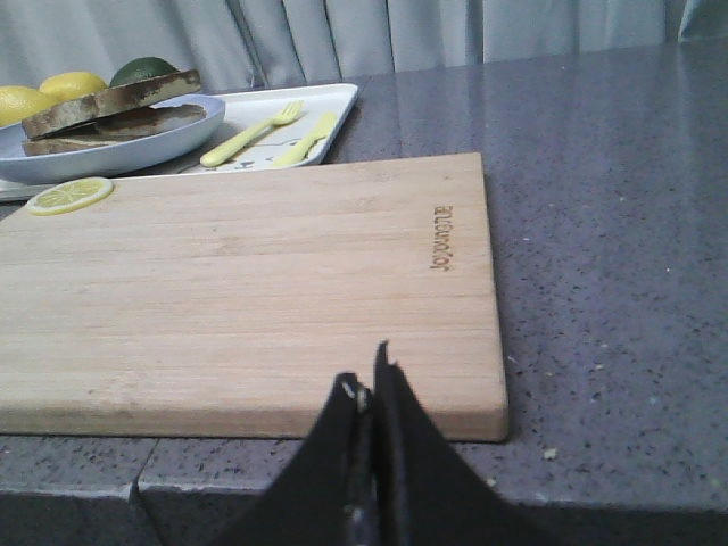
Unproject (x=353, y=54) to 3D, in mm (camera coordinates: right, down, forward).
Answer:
(-9, -263, 718)

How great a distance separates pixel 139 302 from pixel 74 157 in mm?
209

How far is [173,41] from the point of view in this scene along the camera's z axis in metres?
0.753

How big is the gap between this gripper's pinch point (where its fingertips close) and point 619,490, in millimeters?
98

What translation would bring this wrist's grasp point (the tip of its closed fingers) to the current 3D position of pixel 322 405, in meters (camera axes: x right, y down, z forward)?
(-0.016, 0.019, 0.079)

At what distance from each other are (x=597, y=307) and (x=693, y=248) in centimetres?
7.2

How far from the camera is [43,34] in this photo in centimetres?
77.3

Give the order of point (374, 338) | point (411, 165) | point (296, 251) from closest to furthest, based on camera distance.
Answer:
point (374, 338), point (296, 251), point (411, 165)

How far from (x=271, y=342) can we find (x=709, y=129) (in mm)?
365

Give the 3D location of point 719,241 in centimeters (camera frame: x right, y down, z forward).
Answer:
(17.7, -0.9, 27.9)

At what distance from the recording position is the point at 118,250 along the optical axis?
1.056ft

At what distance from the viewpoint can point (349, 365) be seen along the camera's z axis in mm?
210

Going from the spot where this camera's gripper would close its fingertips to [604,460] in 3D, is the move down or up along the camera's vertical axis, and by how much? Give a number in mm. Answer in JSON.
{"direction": "down", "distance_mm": 31}

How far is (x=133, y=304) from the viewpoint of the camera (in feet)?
0.883

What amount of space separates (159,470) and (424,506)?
6.25 inches

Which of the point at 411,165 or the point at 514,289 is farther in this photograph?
the point at 411,165

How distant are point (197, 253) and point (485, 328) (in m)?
0.167

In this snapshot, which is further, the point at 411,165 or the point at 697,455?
the point at 411,165

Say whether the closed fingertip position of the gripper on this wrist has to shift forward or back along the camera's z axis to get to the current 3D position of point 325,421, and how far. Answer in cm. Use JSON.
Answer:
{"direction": "back", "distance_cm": 2.5}

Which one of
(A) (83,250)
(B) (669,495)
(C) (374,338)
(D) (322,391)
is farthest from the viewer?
(A) (83,250)

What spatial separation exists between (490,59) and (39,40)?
2.005ft

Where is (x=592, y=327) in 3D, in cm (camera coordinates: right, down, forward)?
(9.7, 2.8, 23.5)

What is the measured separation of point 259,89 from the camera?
744mm

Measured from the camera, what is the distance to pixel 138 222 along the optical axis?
1.165ft

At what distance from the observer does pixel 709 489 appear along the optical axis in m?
0.165

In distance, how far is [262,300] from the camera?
25.6 cm

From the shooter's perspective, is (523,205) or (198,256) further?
(523,205)
